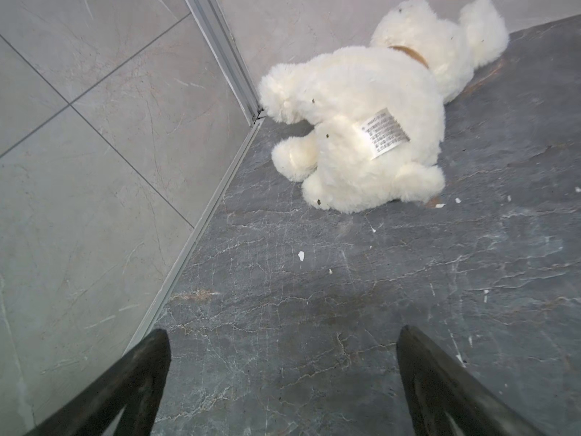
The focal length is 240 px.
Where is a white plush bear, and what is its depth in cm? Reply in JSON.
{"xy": [369, 94], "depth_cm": 17.0}
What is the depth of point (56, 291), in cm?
25.8
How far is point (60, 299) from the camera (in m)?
0.260
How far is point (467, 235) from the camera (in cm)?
18.9
